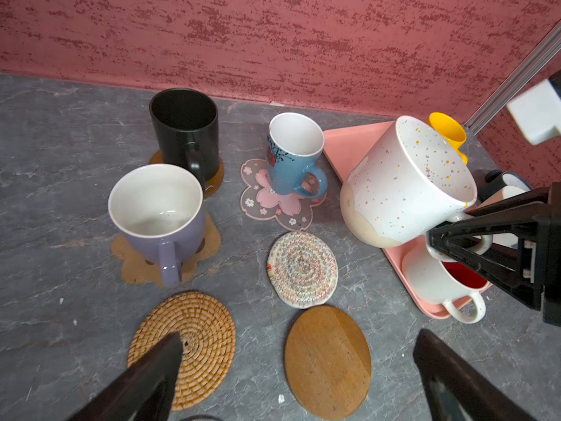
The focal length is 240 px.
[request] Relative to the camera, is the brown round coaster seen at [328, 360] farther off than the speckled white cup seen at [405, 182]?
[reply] Yes
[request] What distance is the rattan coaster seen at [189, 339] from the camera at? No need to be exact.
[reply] 0.27 meters
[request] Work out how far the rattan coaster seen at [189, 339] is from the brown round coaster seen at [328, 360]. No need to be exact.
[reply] 0.16 meters
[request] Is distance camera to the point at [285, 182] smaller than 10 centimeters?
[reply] No
